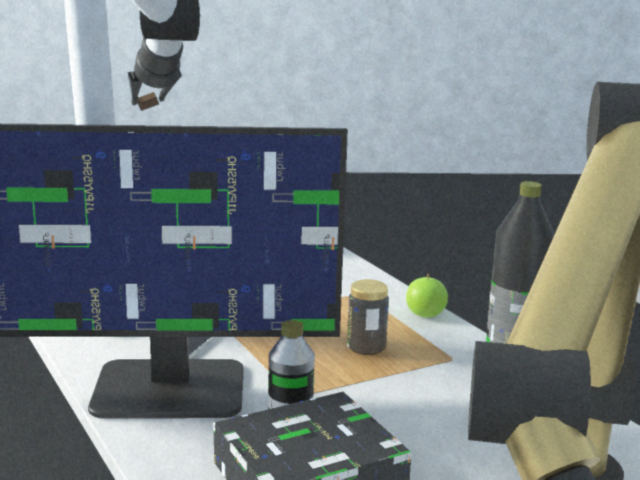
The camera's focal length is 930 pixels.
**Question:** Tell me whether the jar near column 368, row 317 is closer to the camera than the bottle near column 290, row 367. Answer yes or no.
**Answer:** no

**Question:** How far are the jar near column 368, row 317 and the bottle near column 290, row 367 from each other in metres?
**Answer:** about 0.27 m

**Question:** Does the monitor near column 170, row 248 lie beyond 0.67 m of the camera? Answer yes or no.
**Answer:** yes

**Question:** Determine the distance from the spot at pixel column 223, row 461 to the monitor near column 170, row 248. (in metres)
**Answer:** about 0.32 m

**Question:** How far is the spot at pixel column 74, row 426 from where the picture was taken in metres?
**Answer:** about 2.60 m

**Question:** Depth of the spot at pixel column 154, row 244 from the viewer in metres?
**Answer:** about 1.31 m

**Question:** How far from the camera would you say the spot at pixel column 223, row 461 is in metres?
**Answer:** about 1.18 m

